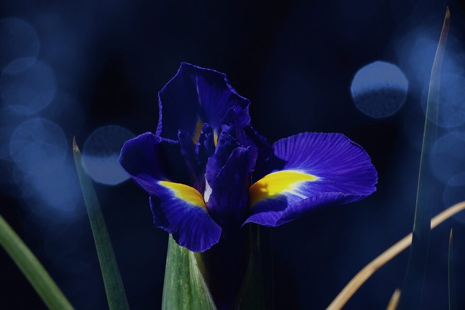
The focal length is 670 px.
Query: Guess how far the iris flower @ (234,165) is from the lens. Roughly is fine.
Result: Approx. 22 centimetres.
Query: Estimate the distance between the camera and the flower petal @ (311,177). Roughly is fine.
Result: Approx. 24 centimetres.
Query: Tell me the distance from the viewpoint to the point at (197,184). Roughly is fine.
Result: Approx. 24 centimetres.
